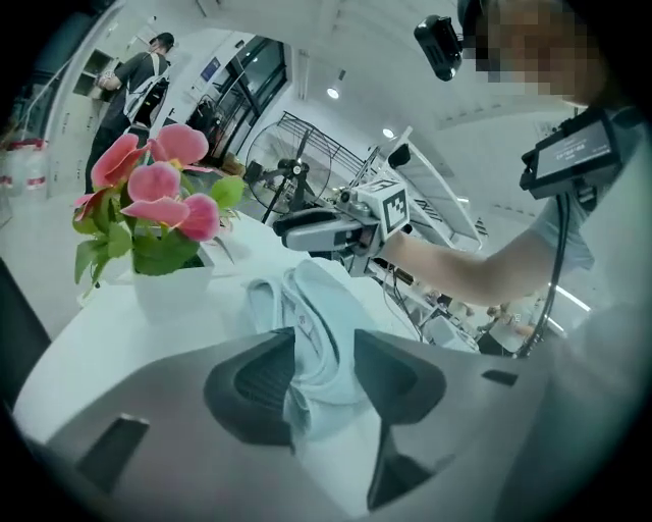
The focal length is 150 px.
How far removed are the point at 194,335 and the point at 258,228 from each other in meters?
0.40

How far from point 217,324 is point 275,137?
1315 mm

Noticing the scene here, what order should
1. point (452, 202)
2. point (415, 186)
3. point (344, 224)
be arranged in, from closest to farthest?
point (344, 224) → point (452, 202) → point (415, 186)

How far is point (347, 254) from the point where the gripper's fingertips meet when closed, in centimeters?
15.6

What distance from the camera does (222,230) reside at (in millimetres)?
232

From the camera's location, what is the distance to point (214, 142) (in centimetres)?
297.8

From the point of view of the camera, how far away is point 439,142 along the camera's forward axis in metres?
1.61

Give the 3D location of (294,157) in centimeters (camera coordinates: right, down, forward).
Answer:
(-25.3, -82.8, 113.4)

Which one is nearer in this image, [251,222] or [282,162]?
[251,222]

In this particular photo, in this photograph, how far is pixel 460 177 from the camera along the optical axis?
1.91 metres

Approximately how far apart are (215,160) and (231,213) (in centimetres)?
547.5

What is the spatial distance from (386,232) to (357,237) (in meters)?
0.04

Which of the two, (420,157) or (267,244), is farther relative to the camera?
(420,157)

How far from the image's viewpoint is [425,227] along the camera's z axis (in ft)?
5.70

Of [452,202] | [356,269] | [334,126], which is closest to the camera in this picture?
[356,269]

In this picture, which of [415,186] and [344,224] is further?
[415,186]

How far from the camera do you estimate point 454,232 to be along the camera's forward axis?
2.20 metres

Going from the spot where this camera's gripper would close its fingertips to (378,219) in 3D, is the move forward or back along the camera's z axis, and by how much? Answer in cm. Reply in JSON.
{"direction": "forward", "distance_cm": 9.2}

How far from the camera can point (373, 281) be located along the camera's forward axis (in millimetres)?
724

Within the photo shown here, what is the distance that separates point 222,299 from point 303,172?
1.32m

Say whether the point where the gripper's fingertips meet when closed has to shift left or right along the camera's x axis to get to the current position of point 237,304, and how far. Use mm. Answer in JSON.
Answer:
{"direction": "left", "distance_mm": 124}

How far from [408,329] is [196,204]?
0.57 meters

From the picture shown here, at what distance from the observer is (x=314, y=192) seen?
1.40 meters

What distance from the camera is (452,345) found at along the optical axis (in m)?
1.05

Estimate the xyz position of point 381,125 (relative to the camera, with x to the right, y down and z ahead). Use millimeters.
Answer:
(2134, -5019, 4619)

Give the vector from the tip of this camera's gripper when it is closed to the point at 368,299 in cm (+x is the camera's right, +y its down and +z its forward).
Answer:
(13.1, 8.3, 37.2)

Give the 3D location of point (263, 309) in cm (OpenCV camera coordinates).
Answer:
(-8.2, 6.9, 18.8)
